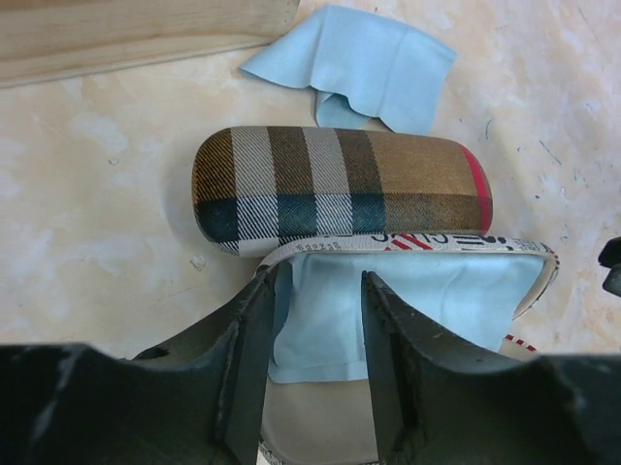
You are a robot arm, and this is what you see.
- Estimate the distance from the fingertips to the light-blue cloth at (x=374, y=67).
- The light-blue cloth at (x=374, y=67) is 14.4 centimetres away.
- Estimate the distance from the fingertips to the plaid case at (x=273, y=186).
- The plaid case at (x=273, y=186) is 4.5 centimetres away.
